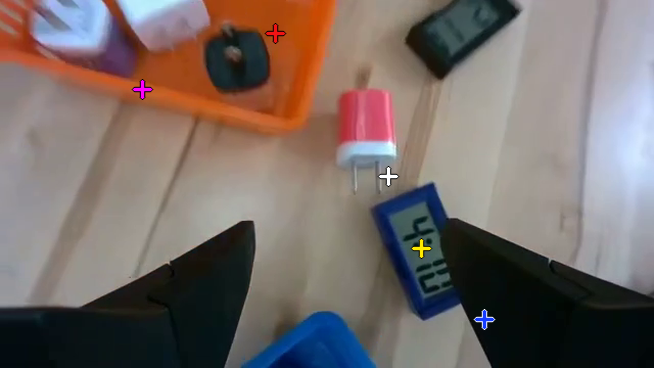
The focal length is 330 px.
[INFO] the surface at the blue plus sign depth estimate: 8cm.
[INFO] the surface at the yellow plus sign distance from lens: 18cm.
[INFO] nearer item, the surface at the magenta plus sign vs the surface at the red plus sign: The surface at the magenta plus sign.
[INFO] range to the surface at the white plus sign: 20cm.
